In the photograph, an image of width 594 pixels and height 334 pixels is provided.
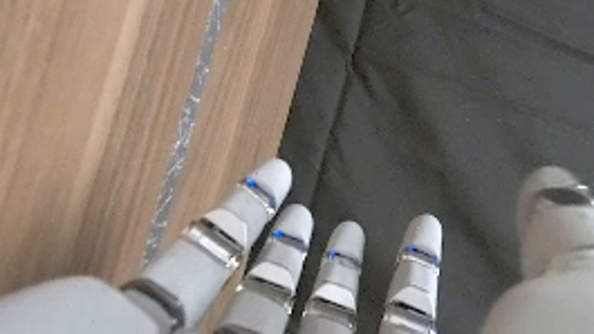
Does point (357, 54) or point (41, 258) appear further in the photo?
point (357, 54)

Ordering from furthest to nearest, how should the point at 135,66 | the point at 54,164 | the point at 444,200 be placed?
the point at 444,200 > the point at 135,66 > the point at 54,164

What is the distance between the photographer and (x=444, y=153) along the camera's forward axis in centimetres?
55.0

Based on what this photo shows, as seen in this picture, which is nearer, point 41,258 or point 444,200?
point 41,258

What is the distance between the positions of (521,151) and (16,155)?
50.8cm

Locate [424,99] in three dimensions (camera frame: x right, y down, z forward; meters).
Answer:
(0.147, -0.067, 0.564)

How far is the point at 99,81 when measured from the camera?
8.12 inches

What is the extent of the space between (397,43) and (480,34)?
0.319ft

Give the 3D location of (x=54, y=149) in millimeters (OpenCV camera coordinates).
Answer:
(-81, -4, 187)

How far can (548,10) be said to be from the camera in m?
0.582

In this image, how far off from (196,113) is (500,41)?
0.412 metres

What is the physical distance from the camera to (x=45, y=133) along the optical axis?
0.182m

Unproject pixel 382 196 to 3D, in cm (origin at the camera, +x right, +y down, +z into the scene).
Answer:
(9.7, 3.1, 54.3)

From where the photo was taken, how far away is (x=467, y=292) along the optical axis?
51.2 centimetres

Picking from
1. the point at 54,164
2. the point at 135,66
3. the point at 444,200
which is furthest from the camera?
the point at 444,200

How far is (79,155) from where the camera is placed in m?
0.202

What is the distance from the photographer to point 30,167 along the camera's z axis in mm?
177

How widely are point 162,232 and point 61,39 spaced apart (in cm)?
13.4

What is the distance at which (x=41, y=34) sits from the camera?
172mm

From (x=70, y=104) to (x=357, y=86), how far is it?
411mm

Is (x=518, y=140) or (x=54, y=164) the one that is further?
(x=518, y=140)

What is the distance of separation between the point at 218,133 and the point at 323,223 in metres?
0.221

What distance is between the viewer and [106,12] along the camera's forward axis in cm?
20.3
